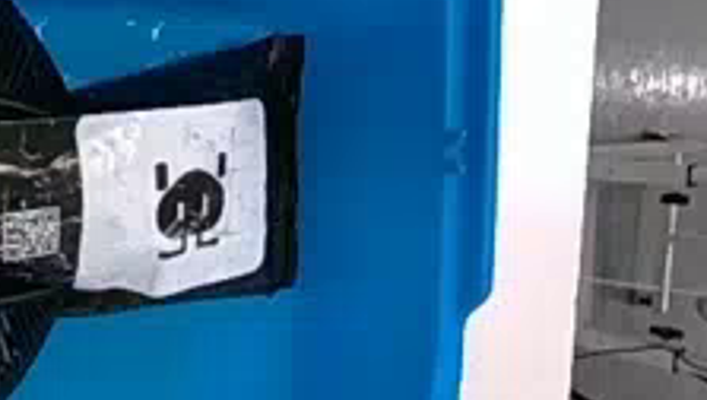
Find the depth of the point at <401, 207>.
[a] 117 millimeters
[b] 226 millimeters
b
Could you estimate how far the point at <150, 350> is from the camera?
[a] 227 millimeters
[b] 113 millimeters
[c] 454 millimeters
a
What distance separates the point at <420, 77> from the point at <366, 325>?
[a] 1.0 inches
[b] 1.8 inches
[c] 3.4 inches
c
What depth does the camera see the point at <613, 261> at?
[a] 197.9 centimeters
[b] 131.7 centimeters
a
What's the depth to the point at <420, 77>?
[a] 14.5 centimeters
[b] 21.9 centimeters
b
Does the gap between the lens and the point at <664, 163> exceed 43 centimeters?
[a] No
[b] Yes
b
